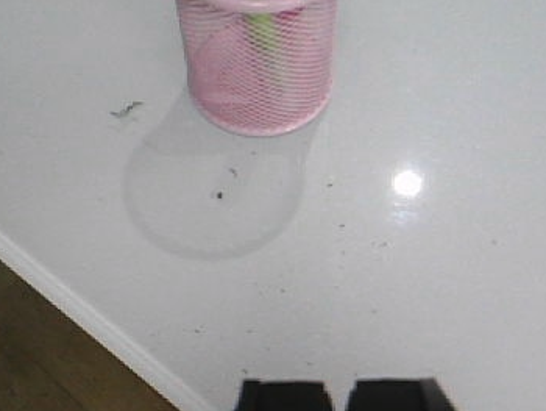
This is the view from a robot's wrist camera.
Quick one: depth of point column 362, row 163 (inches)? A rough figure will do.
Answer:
Approximately 16 in.
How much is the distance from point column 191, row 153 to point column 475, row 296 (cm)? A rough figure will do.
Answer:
Approximately 16 cm.
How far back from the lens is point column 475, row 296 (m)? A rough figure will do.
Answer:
Approximately 0.37 m.
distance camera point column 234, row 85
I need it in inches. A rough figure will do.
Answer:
Approximately 15 in.
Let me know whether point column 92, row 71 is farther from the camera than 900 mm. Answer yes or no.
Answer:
No.
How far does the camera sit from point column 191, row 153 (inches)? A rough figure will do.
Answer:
Approximately 16 in.
